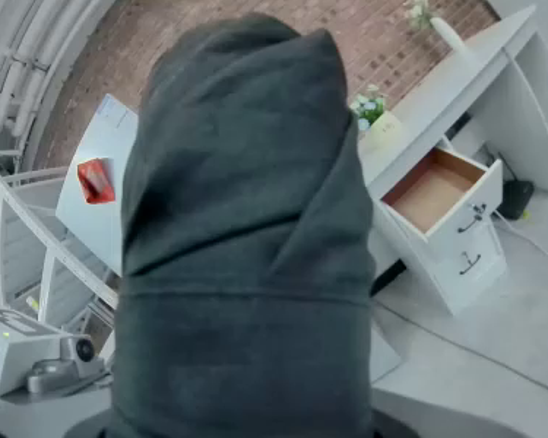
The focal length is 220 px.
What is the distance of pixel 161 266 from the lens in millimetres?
54

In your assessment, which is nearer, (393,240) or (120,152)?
(120,152)

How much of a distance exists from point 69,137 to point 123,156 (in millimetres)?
1161

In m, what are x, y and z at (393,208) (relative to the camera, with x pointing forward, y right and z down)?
(0.815, 0.454, -0.052)

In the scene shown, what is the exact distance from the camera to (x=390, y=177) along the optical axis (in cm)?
68.3

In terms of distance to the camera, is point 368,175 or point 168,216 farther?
point 368,175

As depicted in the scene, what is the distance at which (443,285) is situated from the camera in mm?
757

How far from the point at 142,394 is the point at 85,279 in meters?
0.908

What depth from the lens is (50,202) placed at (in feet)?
2.928

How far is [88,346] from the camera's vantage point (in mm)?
113

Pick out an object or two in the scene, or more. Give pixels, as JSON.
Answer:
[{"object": "folded black umbrella", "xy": [243, 254]}]

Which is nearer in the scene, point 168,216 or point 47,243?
point 168,216

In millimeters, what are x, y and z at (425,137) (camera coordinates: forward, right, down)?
(616, 456, -256)

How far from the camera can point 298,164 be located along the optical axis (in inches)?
2.58

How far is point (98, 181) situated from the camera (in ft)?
1.962

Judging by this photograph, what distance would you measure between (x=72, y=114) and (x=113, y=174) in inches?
45.69

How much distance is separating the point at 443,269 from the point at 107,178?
1236 millimetres

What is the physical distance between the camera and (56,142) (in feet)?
3.830
